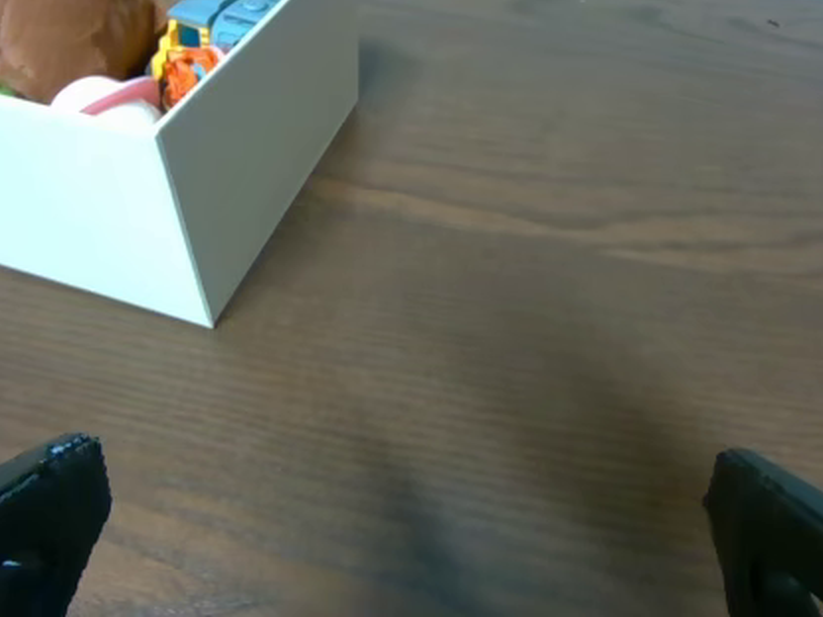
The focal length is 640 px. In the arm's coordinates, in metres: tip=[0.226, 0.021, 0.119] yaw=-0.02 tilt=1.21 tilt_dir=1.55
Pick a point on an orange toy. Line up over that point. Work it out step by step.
Orange toy: at (190, 62)
Going straight down, the gripper lands: below the picture
Gap right in the picture ≈ -0.107 m
Gap up in the picture ≈ 0.249 m
Picture right, in the arm's axes = (cos(yaw), sin(yaw)) = (cos(-0.02), sin(-0.02)) = (1.000, -0.020)
Picture up, in the arm's axes = (-sin(yaw), cos(yaw)) = (0.020, 1.000)
Move = gap right × picture right + gap up × picture up = -0.107 × (1.000, -0.020) + 0.249 × (0.020, 1.000) = (-0.102, 0.251) m
New position = tip + move = (0.226, 0.021) + (-0.102, 0.251) = (0.124, 0.272) m
Length of the move = √((-0.102)² + 0.251²) = 0.271 m
Lined up already (within 0.02 m)? 0.271 ≥ 0.02, so no
